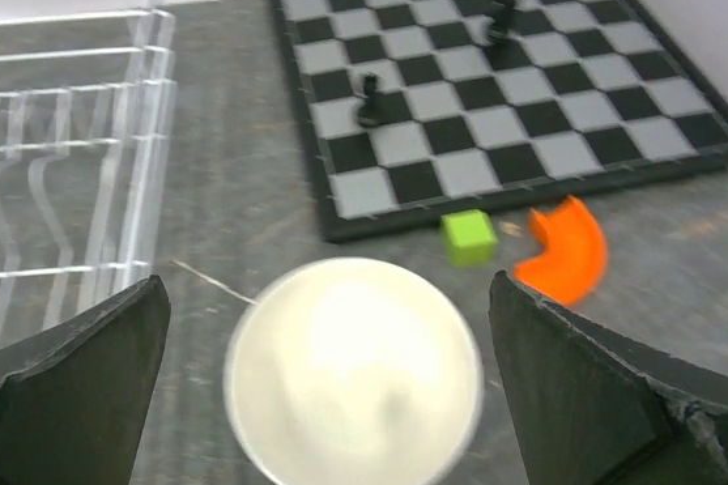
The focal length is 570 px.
How far should you strafe to line up with the green cube located at 468,229? In cm, please. No need to be exact. Reply in plain English.
Answer:
Just about 9 cm right.
Is 8 cm more than the distance from the fingertips to the white bowl located at 353,366?
Answer:
nope
Tell me whether the jaws would still fall short of the green cube located at 468,229 once pushed 19 cm along their axis.
Answer:
nope
